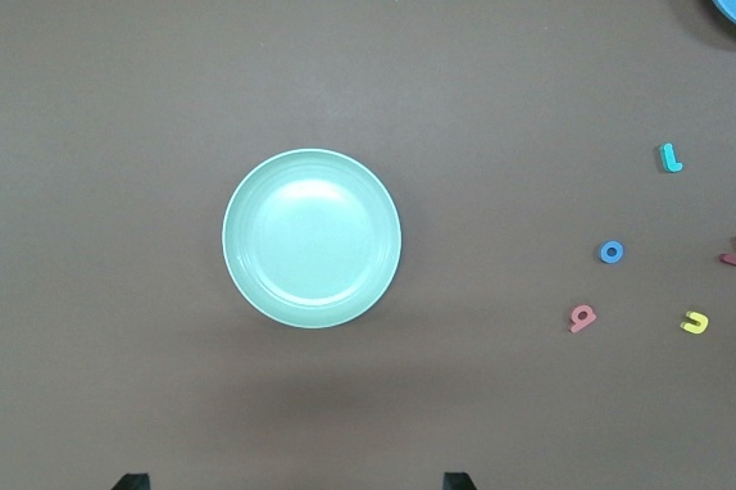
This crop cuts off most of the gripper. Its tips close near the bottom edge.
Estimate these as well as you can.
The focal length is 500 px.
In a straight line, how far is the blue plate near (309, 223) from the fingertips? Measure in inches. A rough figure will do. 17 in
